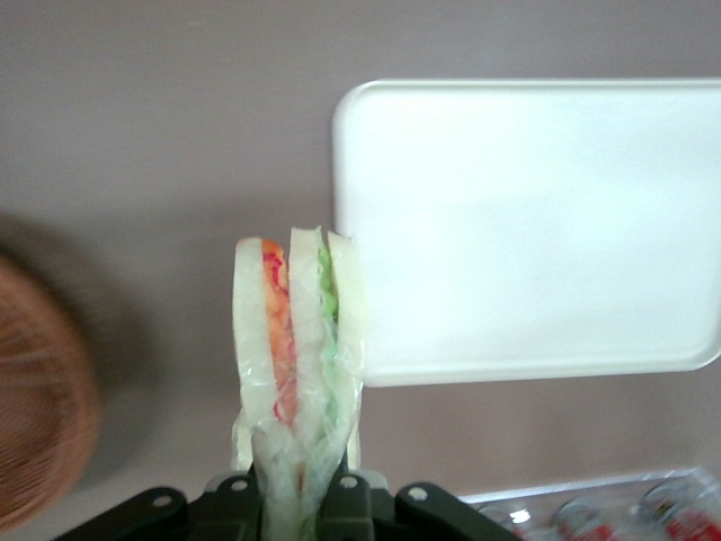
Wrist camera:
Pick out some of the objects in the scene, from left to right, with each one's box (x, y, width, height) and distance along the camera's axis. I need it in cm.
1. brown wicker basket: [0, 255, 100, 278]; 37.2 cm
2. white tray: [333, 80, 388, 305]; 39.0 cm
3. clear plastic container: [461, 467, 260, 74]; 46.4 cm
4. bottle with red label: [641, 481, 80, 60]; 45.3 cm

